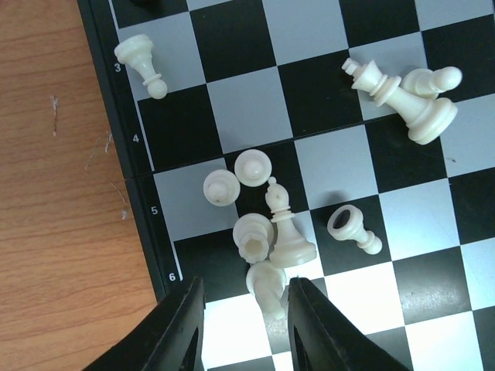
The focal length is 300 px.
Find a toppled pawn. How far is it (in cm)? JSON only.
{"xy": [344, 226], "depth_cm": 12.3}
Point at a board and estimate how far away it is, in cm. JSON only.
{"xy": [255, 77], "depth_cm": 13.1}
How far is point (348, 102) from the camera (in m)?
0.131
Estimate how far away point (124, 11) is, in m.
0.129
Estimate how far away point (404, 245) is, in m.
0.136
